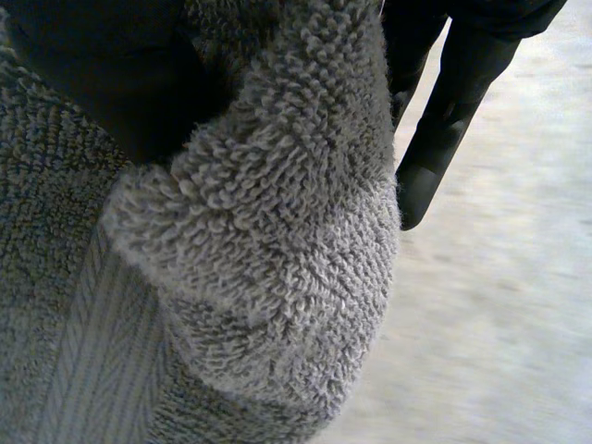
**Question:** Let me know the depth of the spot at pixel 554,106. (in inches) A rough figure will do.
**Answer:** I'd say 25in.

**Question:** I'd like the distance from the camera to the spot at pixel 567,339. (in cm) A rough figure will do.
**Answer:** It's 53cm away.

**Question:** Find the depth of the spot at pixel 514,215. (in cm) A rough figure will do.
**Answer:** Roughly 58cm.

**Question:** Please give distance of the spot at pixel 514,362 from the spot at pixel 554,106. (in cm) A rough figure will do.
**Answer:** ~45cm

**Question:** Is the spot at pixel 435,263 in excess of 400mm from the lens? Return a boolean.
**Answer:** True

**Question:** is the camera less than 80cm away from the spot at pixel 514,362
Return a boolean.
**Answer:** True

